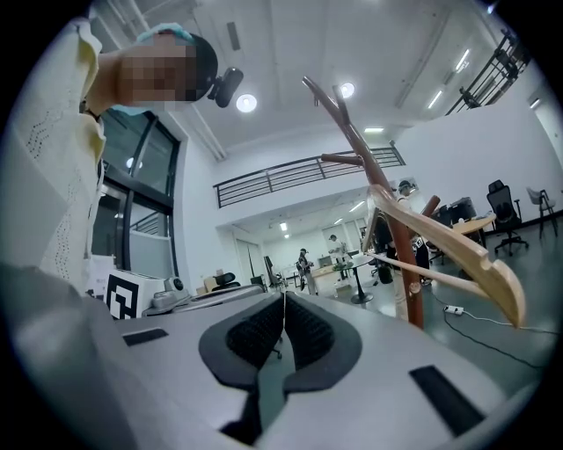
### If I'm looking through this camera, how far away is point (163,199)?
approximately 2.05m

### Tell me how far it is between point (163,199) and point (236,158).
approximately 2.90m

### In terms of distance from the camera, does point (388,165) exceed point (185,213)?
yes

